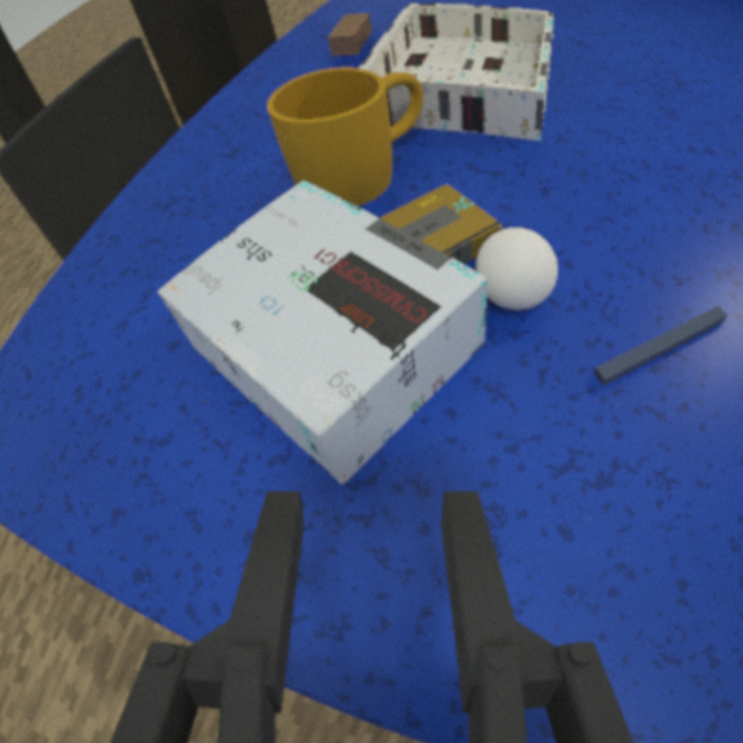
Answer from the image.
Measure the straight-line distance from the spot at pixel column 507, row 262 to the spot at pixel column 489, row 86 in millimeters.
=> 178 mm
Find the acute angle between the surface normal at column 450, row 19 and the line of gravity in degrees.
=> 90°
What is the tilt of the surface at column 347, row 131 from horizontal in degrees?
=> 89°
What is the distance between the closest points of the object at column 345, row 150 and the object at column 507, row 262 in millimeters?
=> 98 mm
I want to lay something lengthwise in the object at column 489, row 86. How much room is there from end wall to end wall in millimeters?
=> 172 mm
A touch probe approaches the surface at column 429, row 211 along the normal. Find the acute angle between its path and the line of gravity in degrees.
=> 0°
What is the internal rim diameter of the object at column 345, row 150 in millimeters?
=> 67 mm
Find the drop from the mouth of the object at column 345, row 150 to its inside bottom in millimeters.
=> 70 mm
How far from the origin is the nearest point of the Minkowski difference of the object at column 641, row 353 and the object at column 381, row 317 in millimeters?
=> 58 mm
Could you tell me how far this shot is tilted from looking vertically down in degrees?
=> 34°
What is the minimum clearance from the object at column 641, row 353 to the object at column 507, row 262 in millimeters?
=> 44 mm
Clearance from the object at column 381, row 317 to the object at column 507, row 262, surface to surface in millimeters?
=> 16 mm
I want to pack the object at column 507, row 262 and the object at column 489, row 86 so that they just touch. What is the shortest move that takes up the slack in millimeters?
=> 141 mm
